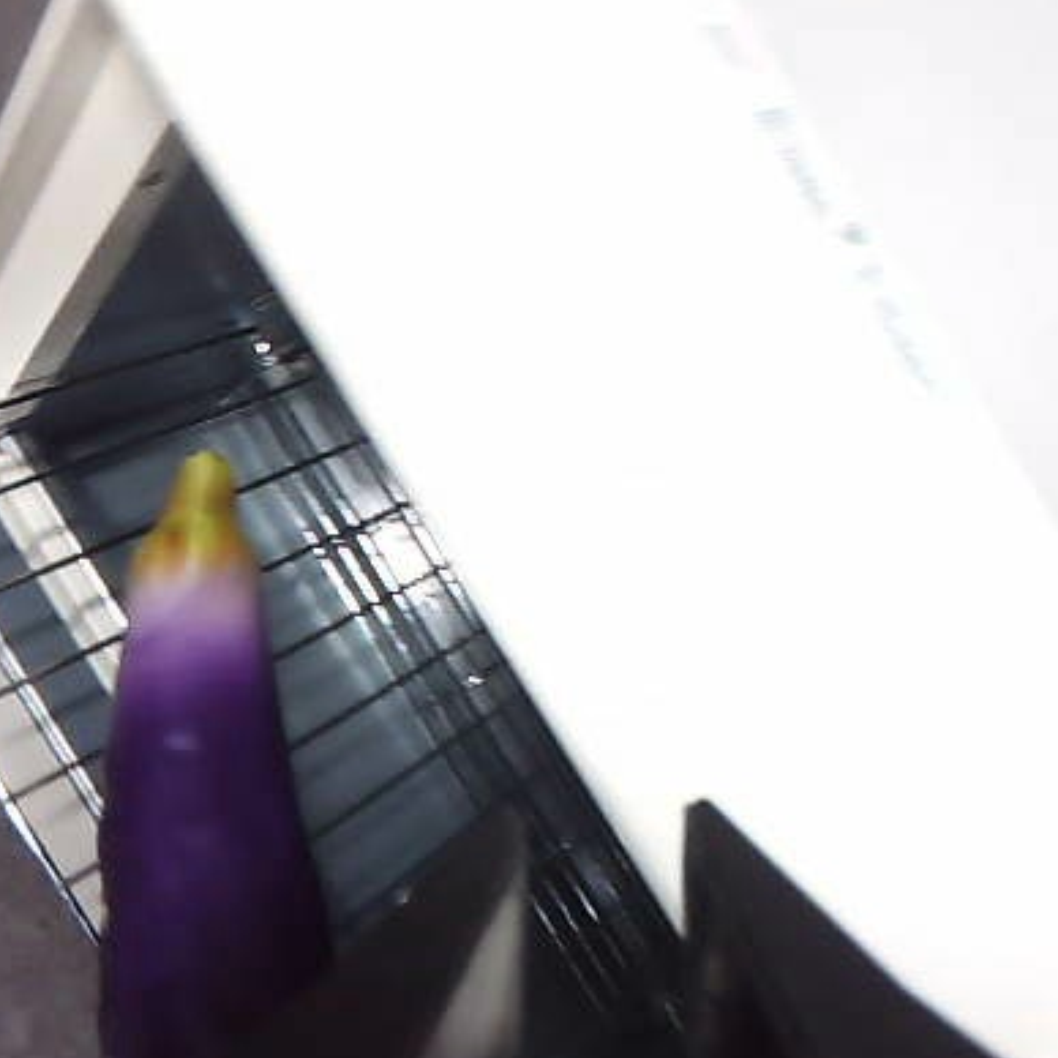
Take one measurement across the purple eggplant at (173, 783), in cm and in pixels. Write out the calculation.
Actual span ≈ 3.2 cm
Edge pixels: (106, 784), (289, 782)
Apparent span = sqrt((289 - 106)^2 + (784 - 782)^2) = 183 px
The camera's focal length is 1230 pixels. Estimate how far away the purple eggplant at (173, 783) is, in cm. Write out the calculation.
Depth = focal length * actual span / apparent span = 1230 * 3.2 / 183 = 21.5 cm
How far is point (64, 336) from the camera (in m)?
0.303
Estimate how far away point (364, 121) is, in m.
0.249
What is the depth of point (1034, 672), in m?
0.322
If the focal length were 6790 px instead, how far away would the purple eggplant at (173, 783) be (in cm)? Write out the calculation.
Depth = focal length * actual span / apparent span = 6790 * 3.2 / 183 = 118.7 cm
